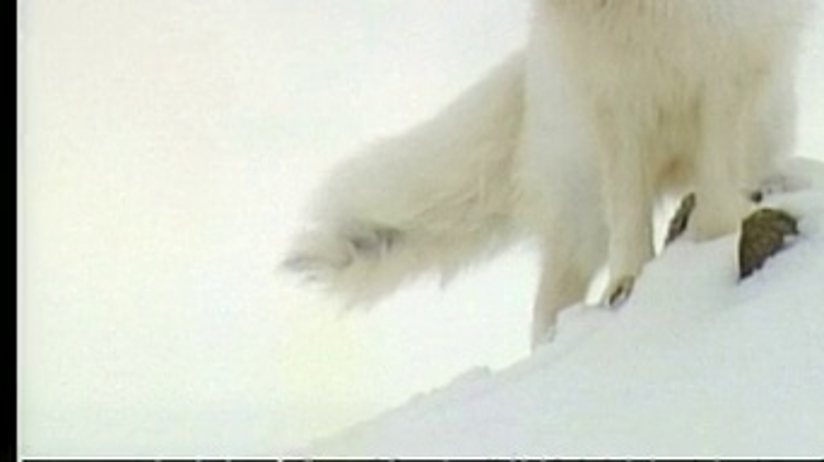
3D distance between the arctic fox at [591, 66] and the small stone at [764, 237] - 0.2 m.
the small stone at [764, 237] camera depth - 2.0 m.
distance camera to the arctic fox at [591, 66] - 2.1 m.
